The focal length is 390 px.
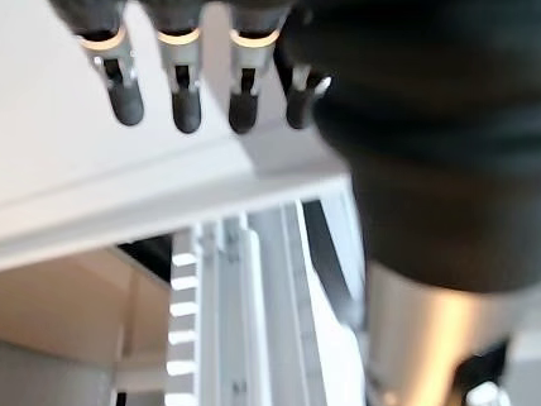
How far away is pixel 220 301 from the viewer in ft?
1.15

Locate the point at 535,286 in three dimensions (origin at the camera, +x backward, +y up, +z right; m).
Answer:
(-0.079, -0.016, 0.049)

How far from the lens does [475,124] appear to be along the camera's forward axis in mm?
58

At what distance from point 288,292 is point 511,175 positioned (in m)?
0.29

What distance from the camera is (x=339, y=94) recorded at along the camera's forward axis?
0.07 meters

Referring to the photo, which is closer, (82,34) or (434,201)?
(434,201)

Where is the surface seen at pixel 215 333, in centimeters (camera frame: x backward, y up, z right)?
(-33.4, -11.4, -4.8)

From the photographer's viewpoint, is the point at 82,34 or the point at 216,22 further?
the point at 216,22

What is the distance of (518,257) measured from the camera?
0.07m

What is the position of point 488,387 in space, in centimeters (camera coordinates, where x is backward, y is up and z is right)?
(-10.9, -5.0, 5.8)

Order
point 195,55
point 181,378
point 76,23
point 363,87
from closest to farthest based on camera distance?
point 363,87, point 76,23, point 195,55, point 181,378

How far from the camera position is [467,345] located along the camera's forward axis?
3.58 inches

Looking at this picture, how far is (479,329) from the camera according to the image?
8.6 centimetres

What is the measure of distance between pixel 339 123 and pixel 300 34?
15 millimetres

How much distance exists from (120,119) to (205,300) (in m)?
0.23

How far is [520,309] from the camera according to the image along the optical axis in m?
0.09

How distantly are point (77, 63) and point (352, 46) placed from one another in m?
0.19

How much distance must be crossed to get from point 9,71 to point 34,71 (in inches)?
0.54

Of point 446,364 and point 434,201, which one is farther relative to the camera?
point 446,364

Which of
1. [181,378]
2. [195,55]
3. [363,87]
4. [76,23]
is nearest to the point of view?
[363,87]

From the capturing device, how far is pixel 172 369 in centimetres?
32.3

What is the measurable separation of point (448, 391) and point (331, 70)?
0.09 m

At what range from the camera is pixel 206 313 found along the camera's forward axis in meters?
0.35
